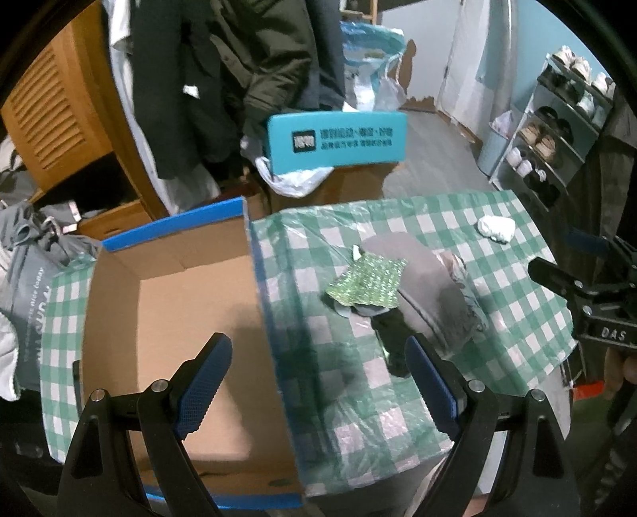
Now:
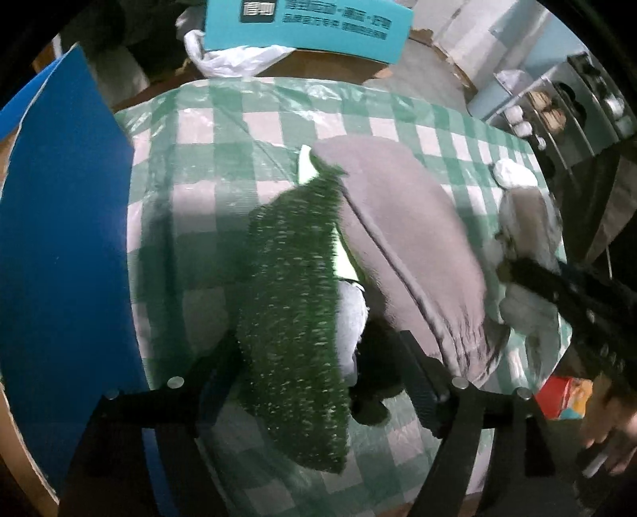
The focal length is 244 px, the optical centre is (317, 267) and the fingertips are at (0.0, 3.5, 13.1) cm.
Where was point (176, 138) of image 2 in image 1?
[289, 246]
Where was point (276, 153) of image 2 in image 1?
[341, 251]
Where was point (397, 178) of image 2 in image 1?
[407, 255]
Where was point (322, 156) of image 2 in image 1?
[365, 250]
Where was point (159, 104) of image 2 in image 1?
[269, 223]
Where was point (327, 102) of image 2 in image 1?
[362, 216]
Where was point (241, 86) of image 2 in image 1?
[315, 212]
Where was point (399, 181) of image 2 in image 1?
[408, 256]
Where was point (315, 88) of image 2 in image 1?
[354, 208]
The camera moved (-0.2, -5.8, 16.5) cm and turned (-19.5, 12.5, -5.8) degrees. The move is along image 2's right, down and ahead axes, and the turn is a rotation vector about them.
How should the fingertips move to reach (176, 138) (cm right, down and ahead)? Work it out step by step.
In image 1: (289, 246)
Lens distortion: too large to triangulate
Depth by eye ≈ 13.6 cm
Right of the camera ≈ -10.1 cm
Down from the camera ≈ -9.3 cm
Offset = (right, down, depth) - fingertips = (-10.1, -9.3, 13.6) - (0.0, 3.5, 13.1) = (-10.1, -12.8, 0.5) cm
If I closed now, would that point be between the fingertips? no
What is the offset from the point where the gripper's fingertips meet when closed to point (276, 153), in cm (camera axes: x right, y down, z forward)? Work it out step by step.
In image 1: (341, 251)
Lens distortion: too large to triangulate
Depth by eye ≈ 16.7 cm
Right of the camera ≈ -3.1 cm
Down from the camera ≈ -8.6 cm
Offset = (right, down, depth) - fingertips = (-3.1, -8.6, 16.7) - (0.0, 3.5, 13.1) = (-3.1, -12.1, 3.6) cm
If I closed now, would that point be between the fingertips? no
